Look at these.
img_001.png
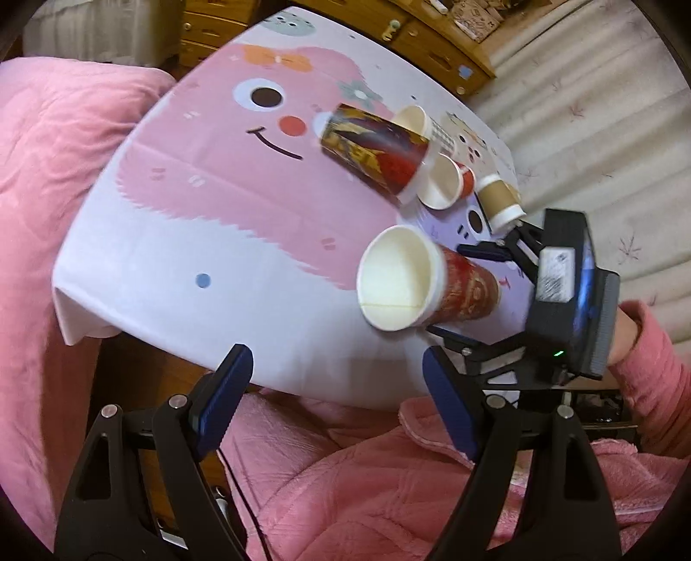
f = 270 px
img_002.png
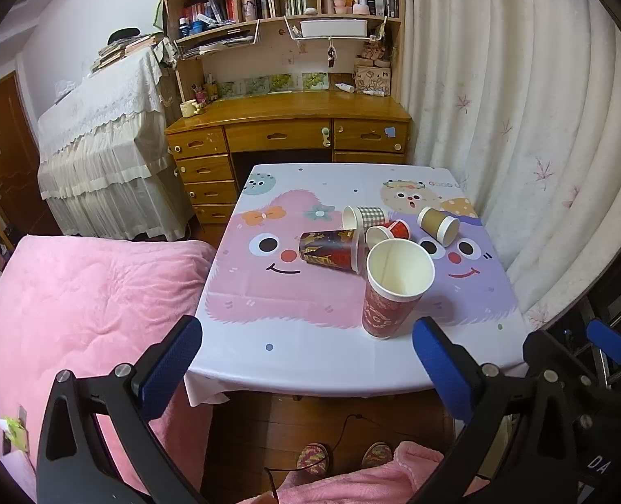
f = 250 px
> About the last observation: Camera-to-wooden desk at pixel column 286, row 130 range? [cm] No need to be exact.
Close to 112 cm.
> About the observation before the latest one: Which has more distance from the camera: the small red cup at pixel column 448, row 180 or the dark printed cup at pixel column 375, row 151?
That would be the small red cup.
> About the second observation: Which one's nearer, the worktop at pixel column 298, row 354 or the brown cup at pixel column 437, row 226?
That's the worktop.
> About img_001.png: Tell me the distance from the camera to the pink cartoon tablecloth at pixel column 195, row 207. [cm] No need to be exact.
Looks like 23 cm.
